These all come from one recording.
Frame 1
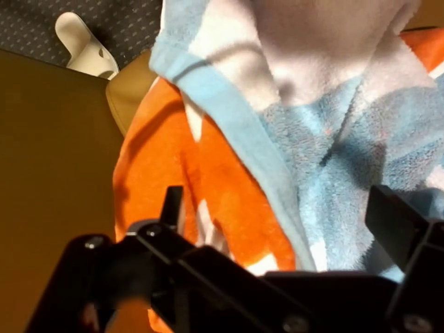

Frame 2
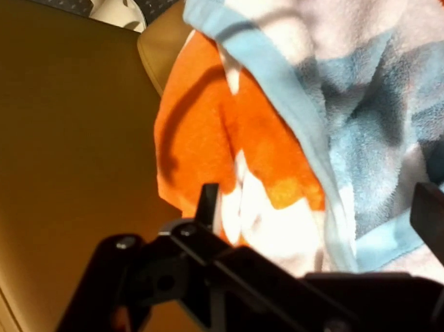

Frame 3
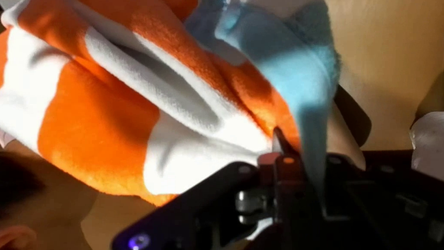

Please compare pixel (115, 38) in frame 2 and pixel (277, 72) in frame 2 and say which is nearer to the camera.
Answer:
Pixel (277, 72) in frame 2.
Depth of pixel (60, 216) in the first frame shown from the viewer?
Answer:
~27 centimeters.
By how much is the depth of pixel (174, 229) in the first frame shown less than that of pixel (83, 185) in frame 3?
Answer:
22 centimeters.
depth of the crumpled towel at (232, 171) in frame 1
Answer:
~21 centimeters.
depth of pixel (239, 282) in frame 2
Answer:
~9 centimeters.
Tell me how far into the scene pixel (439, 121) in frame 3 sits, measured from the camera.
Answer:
~65 centimeters.
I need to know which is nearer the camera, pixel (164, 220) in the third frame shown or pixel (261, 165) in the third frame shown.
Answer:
Pixel (164, 220) in the third frame shown.
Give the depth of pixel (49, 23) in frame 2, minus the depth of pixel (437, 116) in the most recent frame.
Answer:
-36 centimeters.
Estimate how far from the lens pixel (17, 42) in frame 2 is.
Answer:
~28 centimeters.
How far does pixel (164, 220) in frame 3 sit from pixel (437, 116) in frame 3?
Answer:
~78 centimeters.
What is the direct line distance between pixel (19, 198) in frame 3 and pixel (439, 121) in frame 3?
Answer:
~74 centimeters.
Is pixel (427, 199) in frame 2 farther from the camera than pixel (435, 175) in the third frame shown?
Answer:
No.
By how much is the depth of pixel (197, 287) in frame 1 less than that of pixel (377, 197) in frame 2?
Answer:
15 centimeters.
